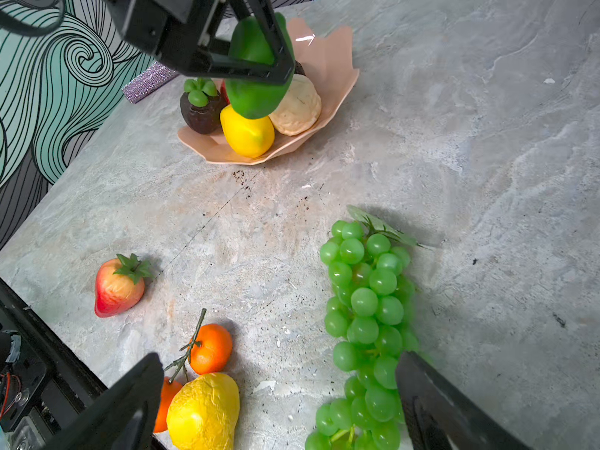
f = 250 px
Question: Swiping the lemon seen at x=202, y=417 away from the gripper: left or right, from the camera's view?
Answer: left

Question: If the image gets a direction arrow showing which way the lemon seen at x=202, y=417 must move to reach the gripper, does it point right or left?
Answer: right

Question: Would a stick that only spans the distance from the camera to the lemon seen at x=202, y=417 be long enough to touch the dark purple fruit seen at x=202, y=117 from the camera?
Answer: no

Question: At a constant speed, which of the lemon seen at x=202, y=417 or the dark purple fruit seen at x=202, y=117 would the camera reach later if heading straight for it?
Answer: the dark purple fruit

